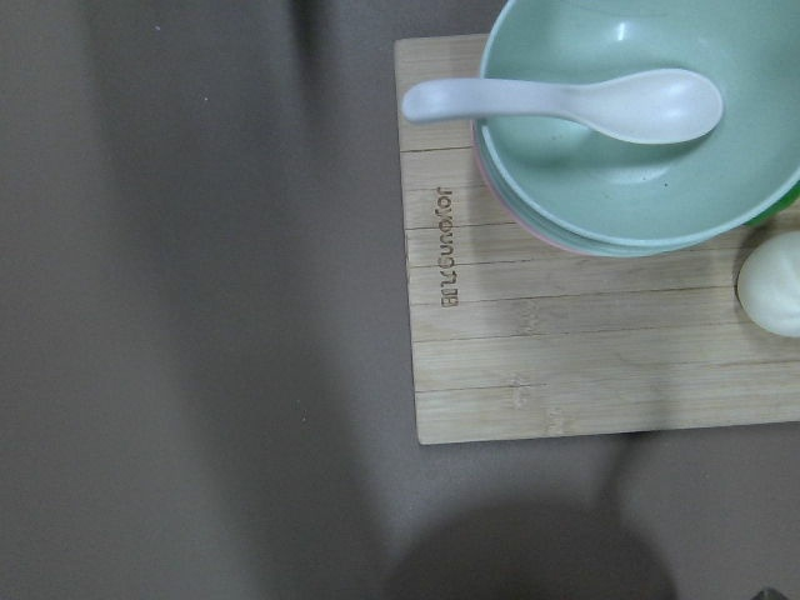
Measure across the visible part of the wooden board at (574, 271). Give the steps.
True size ~ 19.8 cm
Edges: (409, 281), (742, 261)
Size in the image = sqrt((742 - 409)**2 + (281 - 261)**2) = 334 px
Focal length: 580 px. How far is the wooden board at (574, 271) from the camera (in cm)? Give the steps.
Depth = focal length * true size / size in the image = 580 * 19.8 / 334 = 34.4 cm
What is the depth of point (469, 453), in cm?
36.7
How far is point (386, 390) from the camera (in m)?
0.36
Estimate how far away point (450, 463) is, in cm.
36.8
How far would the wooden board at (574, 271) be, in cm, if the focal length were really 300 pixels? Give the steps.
Depth = focal length * true size / size in the image = 300 * 19.8 / 334 = 17.8 cm
